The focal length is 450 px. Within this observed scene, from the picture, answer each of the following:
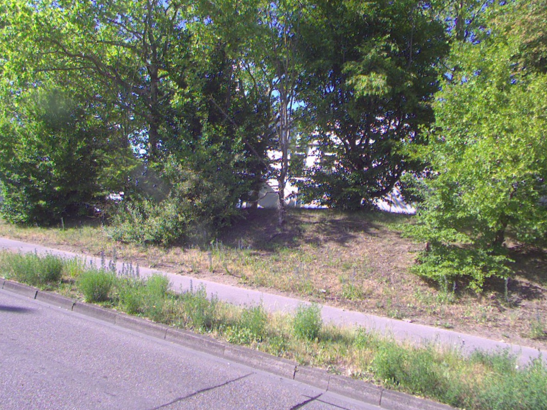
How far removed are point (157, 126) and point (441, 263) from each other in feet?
37.4

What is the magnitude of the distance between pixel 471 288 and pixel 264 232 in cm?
644

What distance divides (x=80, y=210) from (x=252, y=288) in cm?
930

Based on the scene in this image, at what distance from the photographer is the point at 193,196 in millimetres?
14458

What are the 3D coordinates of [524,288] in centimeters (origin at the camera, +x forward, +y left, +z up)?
(987, -539, -174)

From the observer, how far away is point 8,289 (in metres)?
7.92

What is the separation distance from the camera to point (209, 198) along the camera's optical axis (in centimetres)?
1390

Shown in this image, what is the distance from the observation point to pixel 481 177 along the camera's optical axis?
31.1 feet

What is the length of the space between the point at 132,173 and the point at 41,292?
7540mm

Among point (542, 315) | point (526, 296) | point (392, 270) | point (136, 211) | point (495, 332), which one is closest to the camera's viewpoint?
point (495, 332)

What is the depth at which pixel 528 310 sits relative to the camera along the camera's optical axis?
9.08 meters

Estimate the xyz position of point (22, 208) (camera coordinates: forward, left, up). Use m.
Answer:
(16.66, 9.57, -0.14)

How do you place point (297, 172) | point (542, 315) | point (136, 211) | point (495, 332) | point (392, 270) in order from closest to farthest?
point (495, 332) → point (542, 315) → point (392, 270) → point (136, 211) → point (297, 172)

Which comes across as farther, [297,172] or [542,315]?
[297,172]

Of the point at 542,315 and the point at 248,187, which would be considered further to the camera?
the point at 248,187

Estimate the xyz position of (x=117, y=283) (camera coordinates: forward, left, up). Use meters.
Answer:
(8.34, 2.97, -1.44)

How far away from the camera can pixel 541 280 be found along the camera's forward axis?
394 inches

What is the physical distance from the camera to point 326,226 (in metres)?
14.3

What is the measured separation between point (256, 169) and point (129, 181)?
15.3 ft

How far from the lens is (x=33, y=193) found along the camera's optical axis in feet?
54.3

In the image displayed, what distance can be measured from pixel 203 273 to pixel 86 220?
318 inches

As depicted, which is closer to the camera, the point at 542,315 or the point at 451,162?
the point at 542,315

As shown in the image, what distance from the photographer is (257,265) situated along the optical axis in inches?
466
